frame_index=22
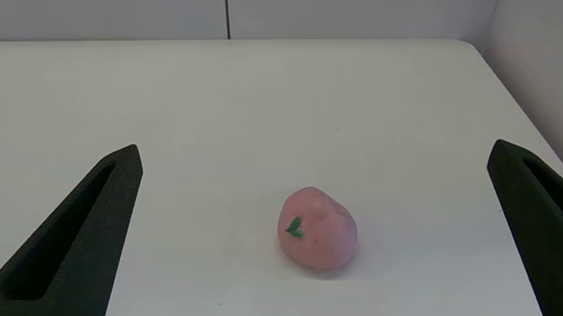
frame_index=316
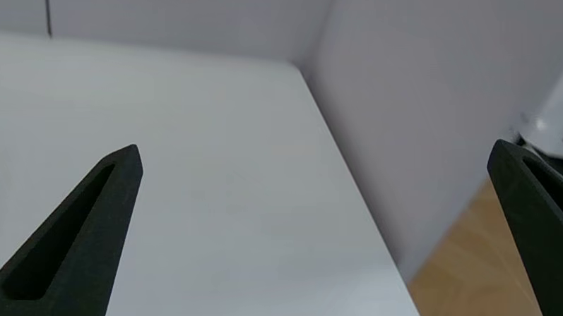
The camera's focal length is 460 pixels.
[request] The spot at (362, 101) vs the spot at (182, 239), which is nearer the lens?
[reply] the spot at (182, 239)
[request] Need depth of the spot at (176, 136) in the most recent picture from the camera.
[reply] 56 centimeters
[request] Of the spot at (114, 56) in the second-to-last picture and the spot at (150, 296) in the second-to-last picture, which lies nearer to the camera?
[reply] the spot at (150, 296) in the second-to-last picture
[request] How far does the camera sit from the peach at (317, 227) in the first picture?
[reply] 33 centimeters
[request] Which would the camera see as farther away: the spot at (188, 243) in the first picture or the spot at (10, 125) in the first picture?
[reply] the spot at (10, 125) in the first picture
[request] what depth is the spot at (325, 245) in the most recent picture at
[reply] 48 centimeters
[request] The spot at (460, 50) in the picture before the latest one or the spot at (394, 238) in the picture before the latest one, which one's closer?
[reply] the spot at (394, 238) in the picture before the latest one
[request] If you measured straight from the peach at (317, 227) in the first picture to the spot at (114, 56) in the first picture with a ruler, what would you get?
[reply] 49 centimeters
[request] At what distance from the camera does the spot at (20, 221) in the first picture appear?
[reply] 40 centimeters
